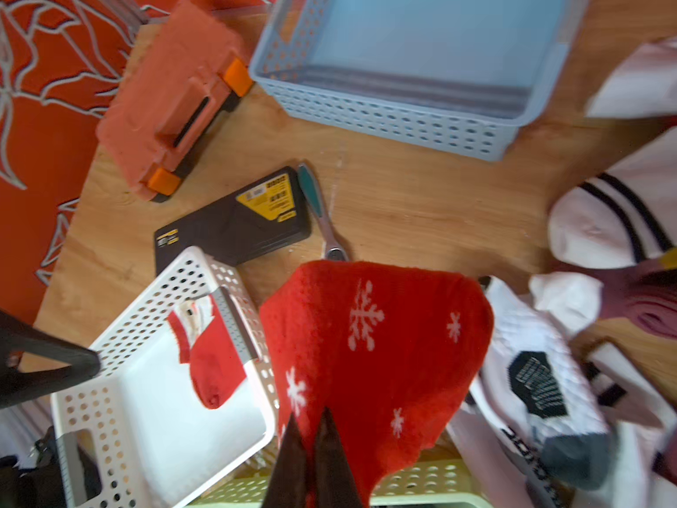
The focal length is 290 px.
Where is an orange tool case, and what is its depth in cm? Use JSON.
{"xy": [167, 100], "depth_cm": 44.9}
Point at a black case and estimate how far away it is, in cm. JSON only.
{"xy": [234, 223], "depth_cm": 39.6}
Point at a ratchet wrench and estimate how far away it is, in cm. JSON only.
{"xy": [318, 209], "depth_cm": 36.7}
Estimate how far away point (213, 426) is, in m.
0.379
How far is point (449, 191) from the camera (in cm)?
31.5
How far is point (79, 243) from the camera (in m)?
0.577
